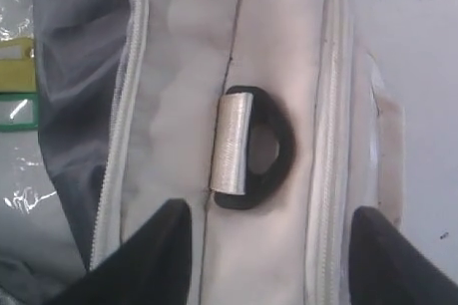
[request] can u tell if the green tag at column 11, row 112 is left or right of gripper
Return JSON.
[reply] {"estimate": "left"}
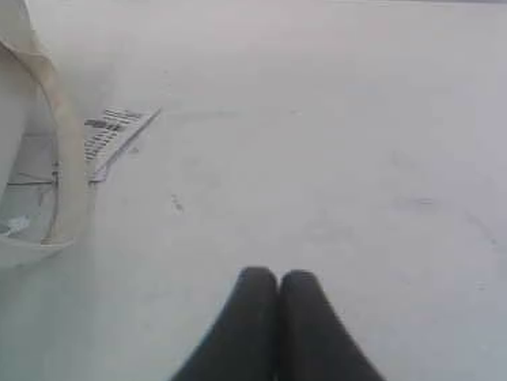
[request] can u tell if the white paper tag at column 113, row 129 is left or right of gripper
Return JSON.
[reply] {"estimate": "left"}
